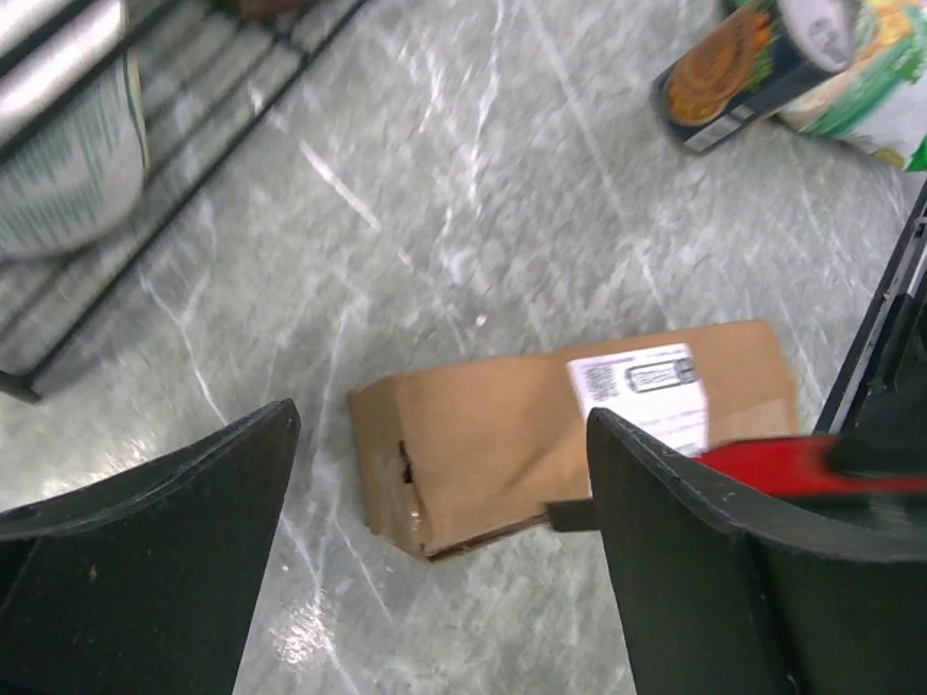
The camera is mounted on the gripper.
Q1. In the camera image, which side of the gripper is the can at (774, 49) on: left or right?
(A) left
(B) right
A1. B

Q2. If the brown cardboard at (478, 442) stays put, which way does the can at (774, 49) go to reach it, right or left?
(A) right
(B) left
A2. B

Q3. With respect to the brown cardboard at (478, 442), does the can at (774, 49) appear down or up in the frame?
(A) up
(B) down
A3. A

